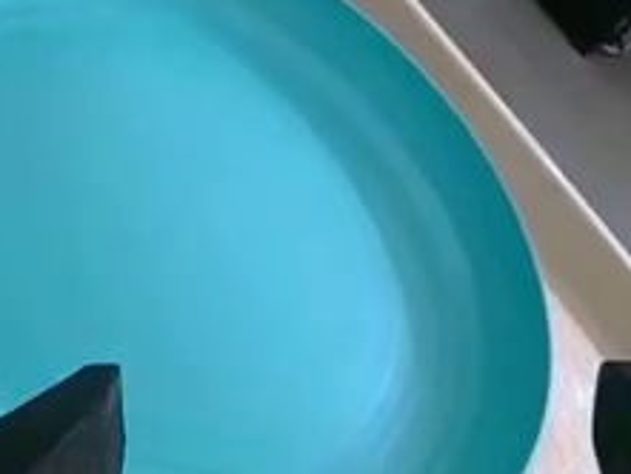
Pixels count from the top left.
A string stretched from the surface at 423,127 to the surface at 192,61 would measure 0.094 meters.
The estimated depth of the surface at 101,458 from the camera is 0.092 meters.
The actual distance between the surface at 58,315 and the surface at 306,107 is close to 0.145 meters.
When the surface at 172,141 and the surface at 423,127 are compared by distance to the camera, the closer is the surface at 172,141.
Measured in 3D, the distance from the surface at 101,458 to the surface at 58,181 is 0.196 meters.
The surface at 192,61 has a depth from the camera of 0.339 meters.
